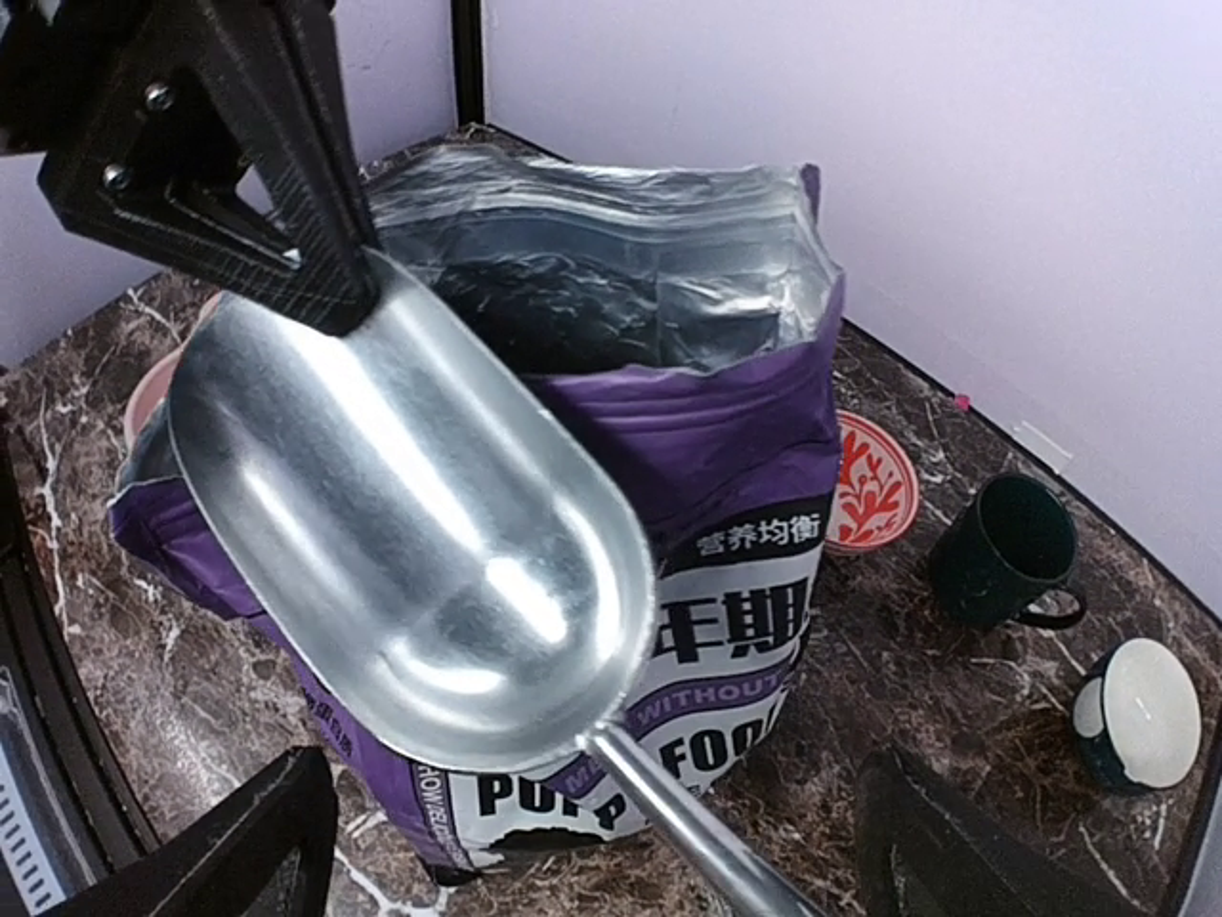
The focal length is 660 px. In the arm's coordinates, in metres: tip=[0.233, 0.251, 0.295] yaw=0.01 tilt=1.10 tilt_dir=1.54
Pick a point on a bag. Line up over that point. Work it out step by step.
Bag: at (673, 325)
Spot straight below the gripper: (595, 792)
Offset right in the image: about 0.028 m
Offset up in the image: about 0.143 m
Image right, in the arm's axes = (cos(yaw), sin(yaw)) = (cos(0.01), sin(0.01)) = (1.000, 0.010)
Image up, in the arm's axes = (-sin(yaw), cos(yaw)) = (-0.010, 1.000)
Move = offset right * image right + offset up * image up = 0.028 * (1.000, 0.010) + 0.143 * (-0.010, 1.000) = (0.027, 0.143) m
Goal = tip + move = (0.233, 0.251) + (0.027, 0.143) = (0.260, 0.394) m
Distance to move = sqrt(0.027^2 + 0.143^2) = 0.146 m
Already lined up (within 0.02 m)? 0.146 >= 0.02, so no
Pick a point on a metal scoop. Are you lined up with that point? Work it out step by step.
Metal scoop: at (430, 539)
Spot straight below the gripper: (595, 792)
Offset right in the image: about -0.029 m
Offset up in the image: about 0.041 m
Image right, in the arm's axes = (cos(yaw), sin(yaw)) = (cos(0.01), sin(0.01)) = (1.000, 0.010)
Image up, in the arm's axes = (-sin(yaw), cos(yaw)) = (-0.010, 1.000)
Move = offset right * image right + offset up * image up = -0.029 * (1.000, 0.010) + 0.041 * (-0.010, 1.000) = (-0.029, 0.041) m
Goal = tip + move = (0.233, 0.251) + (-0.029, 0.041) = (0.204, 0.292) m
Distance to move = sqrt((-0.029)^2 + 0.041^2) = 0.050 m
Lined up (within 0.02 m)? 0.050 >= 0.02, so no
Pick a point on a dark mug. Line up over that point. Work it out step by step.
Dark mug: at (1024, 539)
Spot straight below the gripper: (595, 792)
Offset right in the image: about 0.336 m
Offset up in the image: about 0.185 m
Image right, in the arm's axes = (cos(yaw), sin(yaw)) = (cos(0.01), sin(0.01)) = (1.000, 0.010)
Image up, in the arm's axes = (-sin(yaw), cos(yaw)) = (-0.010, 1.000)
Move = offset right * image right + offset up * image up = 0.336 * (1.000, 0.010) + 0.185 * (-0.010, 1.000) = (0.334, 0.188) m
Goal = tip + move = (0.233, 0.251) + (0.334, 0.188) = (0.567, 0.439) m
Distance to move = sqrt(0.334^2 + 0.188^2) = 0.383 m
Already lined up (within 0.02 m)? 0.383 >= 0.02, so no
